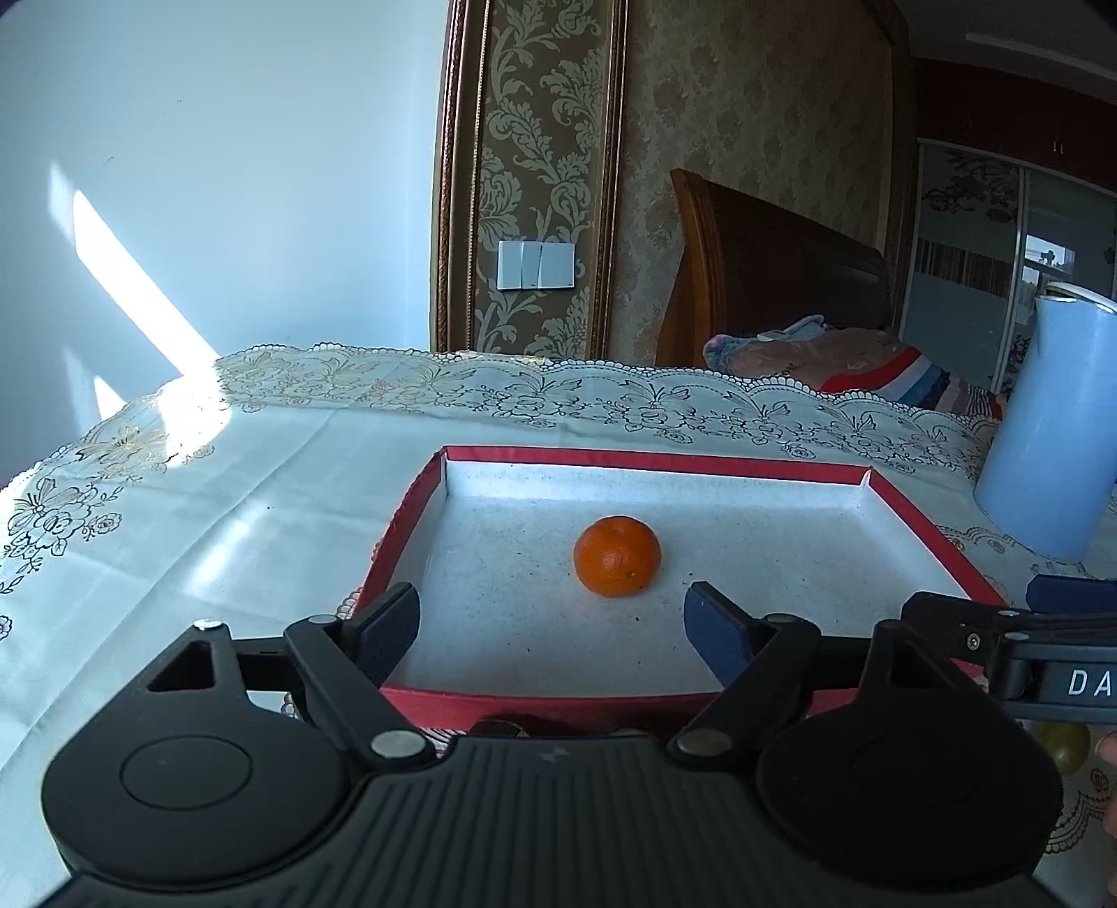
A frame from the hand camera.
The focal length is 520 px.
> The orange at pixel <616, 556> less wide than 10 cm?
Yes.
> Identify whichever of the red-rimmed tray at pixel <650, 458> and the orange at pixel <616, 556> lies farther from the camera.
The red-rimmed tray.
> Based on this photo, what's the distance between the red-rimmed tray at pixel <650, 458> and the orange at pixel <616, 556>?
11.2 cm.
